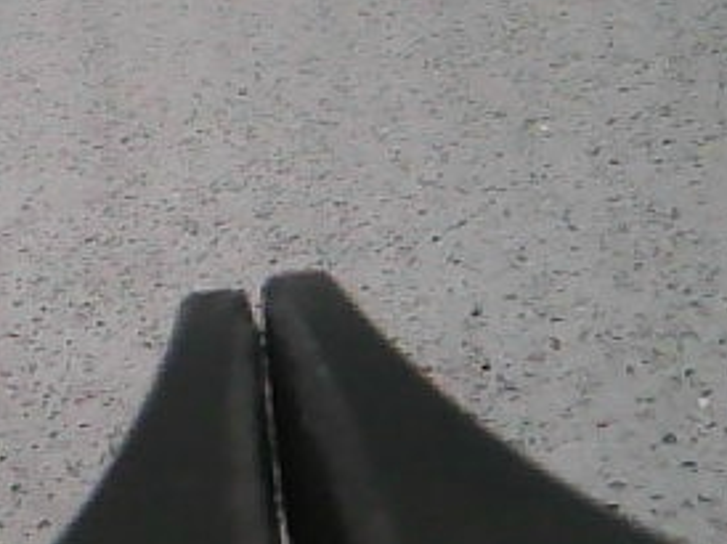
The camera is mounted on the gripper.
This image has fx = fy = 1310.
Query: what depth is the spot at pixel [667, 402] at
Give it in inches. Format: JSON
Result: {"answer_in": 10.7}
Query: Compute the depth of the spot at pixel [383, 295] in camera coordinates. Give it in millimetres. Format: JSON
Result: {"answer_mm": 310}
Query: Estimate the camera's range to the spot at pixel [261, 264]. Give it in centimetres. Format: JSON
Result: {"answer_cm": 32.6}
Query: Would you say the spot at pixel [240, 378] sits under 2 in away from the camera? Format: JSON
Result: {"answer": false}
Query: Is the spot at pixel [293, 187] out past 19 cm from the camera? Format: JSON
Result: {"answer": true}
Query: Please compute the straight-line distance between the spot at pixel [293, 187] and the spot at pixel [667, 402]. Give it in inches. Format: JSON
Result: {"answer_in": 4.8}
